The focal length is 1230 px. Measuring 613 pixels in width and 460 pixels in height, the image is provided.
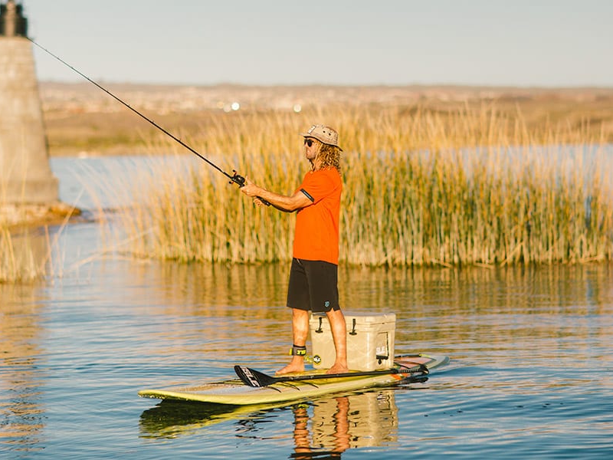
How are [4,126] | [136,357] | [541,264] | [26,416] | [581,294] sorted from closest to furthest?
[26,416], [136,357], [581,294], [541,264], [4,126]

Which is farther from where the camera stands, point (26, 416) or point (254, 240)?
point (254, 240)

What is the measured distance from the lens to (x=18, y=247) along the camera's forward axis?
86.3 feet

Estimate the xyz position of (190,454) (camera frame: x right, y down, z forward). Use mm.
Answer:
(-835, 1613, 8850)

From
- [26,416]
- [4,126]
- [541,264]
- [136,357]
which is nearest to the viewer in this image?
[26,416]

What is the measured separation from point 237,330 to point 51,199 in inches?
714

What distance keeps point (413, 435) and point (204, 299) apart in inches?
354

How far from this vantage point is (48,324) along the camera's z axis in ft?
51.8

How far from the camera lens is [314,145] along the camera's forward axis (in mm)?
10695

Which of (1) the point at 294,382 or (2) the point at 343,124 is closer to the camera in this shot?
(1) the point at 294,382

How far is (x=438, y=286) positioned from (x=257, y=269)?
12.6 feet

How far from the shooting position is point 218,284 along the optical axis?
19619 millimetres

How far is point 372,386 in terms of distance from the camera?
1107 cm

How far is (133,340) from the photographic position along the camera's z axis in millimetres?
14272

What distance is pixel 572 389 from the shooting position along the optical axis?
10.7m

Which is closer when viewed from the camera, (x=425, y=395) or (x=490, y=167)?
(x=425, y=395)

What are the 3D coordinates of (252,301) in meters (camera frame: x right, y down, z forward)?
(-0.77, 1.02, 17.51)

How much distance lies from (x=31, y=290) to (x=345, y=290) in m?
5.00

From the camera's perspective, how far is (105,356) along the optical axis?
1309cm

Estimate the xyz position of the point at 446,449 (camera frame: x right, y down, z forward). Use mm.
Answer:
(997, 1566, 8759)

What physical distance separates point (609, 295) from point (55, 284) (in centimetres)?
898

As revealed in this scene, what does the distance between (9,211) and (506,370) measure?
21.4 m

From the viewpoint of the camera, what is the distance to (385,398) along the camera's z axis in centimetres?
1060
